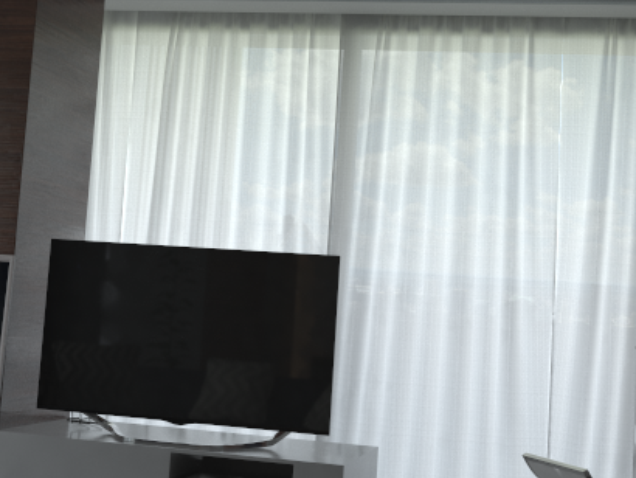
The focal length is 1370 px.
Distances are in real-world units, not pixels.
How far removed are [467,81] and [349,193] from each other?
0.80m

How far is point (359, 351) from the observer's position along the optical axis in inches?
267

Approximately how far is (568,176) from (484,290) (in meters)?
0.68

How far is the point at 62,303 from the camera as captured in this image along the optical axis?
5.68 metres

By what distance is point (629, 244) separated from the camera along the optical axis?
6.61 meters

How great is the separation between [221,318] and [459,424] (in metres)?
1.62

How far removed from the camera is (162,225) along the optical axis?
705cm

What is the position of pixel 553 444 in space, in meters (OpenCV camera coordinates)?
(1.09, 0.95, 6.58)

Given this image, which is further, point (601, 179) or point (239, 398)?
point (601, 179)

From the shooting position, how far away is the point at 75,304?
567 cm

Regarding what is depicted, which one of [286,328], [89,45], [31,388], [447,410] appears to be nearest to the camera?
[286,328]

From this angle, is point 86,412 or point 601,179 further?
point 601,179

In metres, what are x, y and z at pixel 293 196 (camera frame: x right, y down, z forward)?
(-0.12, -0.22, 6.89)

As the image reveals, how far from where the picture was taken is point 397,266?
6804 mm

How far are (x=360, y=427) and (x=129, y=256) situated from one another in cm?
171

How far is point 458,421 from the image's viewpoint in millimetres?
6639

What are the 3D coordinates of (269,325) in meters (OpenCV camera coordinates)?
(-0.20, 0.34, 5.51)

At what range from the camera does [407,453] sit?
672 cm

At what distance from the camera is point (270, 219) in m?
6.92

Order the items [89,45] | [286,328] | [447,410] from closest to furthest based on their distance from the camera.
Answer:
[286,328] → [89,45] → [447,410]

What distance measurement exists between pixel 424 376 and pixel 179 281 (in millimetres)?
1612

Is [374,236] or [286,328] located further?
[374,236]

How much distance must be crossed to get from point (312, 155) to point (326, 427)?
1866 mm
